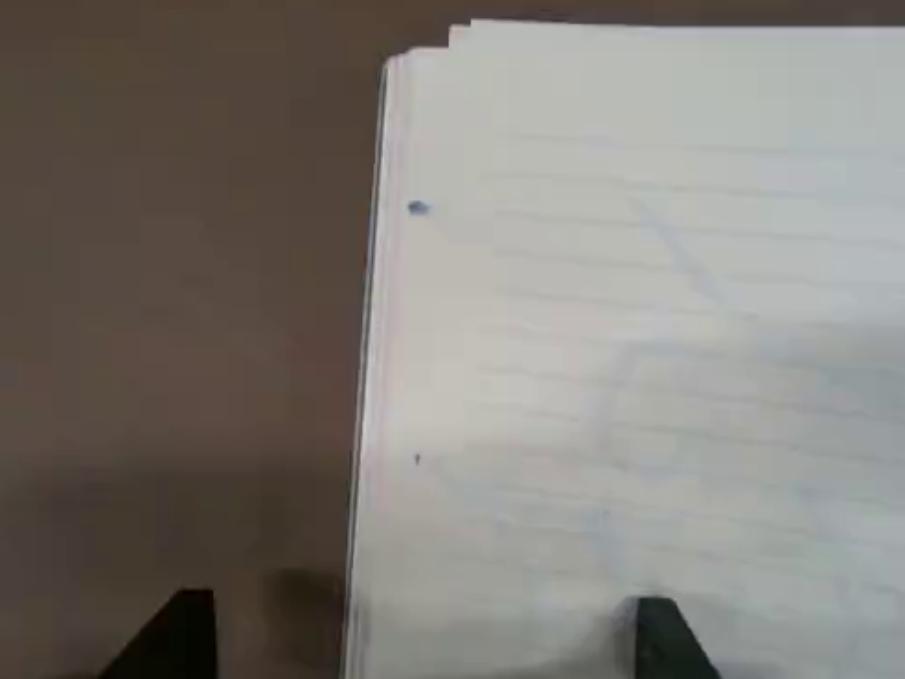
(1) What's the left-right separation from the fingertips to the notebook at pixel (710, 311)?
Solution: Best guess: 5.7 centimeters to the right.
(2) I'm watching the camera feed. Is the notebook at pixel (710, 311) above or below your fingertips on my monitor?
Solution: The notebook at pixel (710, 311) appears above the fingertips in the shot.
